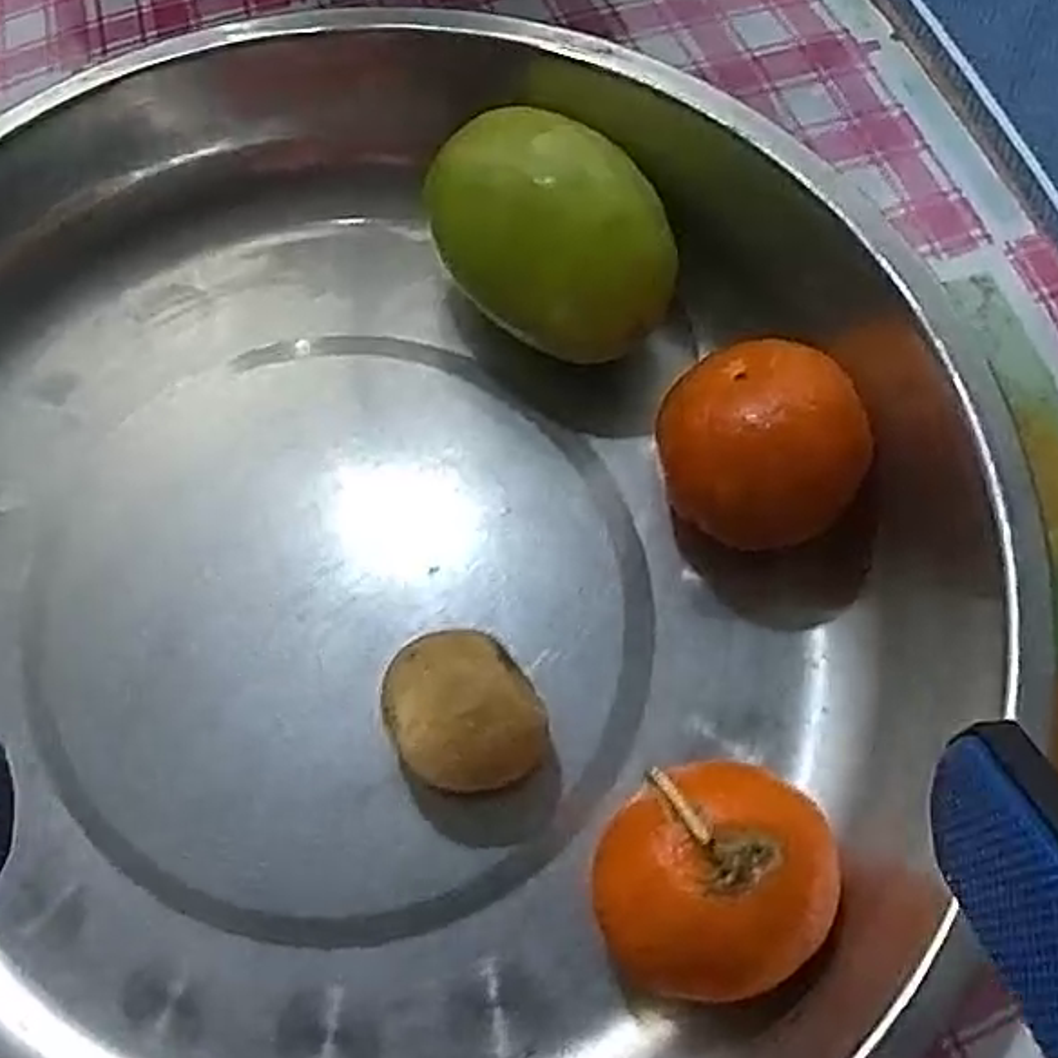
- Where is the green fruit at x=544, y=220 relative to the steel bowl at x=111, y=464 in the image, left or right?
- Right.
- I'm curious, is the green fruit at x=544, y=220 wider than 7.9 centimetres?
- Nope.
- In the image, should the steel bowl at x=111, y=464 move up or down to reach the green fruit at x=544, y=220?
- Up.
